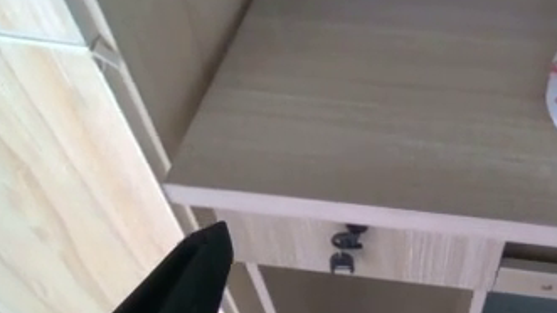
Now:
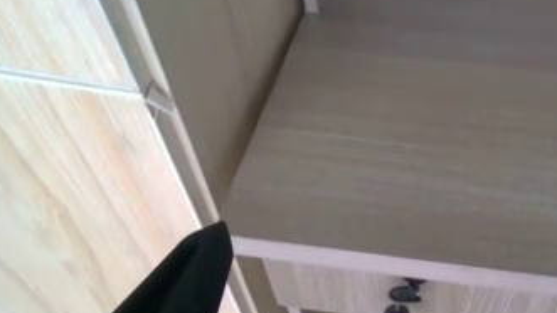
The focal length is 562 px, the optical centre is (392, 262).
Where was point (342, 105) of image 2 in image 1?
[291, 68]
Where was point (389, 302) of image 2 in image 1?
[333, 249]
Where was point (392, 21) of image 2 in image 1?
out of view
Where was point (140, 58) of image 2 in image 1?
[85, 11]
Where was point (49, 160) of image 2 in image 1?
[9, 119]
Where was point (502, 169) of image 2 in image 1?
[439, 123]
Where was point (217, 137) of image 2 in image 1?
[171, 97]
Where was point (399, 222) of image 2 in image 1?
[339, 172]
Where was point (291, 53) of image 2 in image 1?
[246, 21]
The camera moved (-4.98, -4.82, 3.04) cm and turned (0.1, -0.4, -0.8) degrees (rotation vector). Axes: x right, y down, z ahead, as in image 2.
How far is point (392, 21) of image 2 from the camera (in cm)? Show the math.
Match in image 1: out of view, so can't triangulate
Depth by eye ≈ 64.0 cm
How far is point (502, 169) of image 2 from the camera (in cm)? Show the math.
Match in image 1: (439, 123)
Lens distortion: small
Without the rotation = (439, 123) rotated by (-0.1, 0.4, 0.8) degrees = (445, 125)
Shift in x = 445 - 502 = -57 px
Pixels from centre = 445 - 392 = 53 px
Depth = (focal length * move right - pixels from centre * move ahead) / shift = (562 * (-4.98) - 53 * 3.04) / (-57) = (-2798.76 - 161.12) / (-57) = -2959.88 / (-57) = 51.9 cm
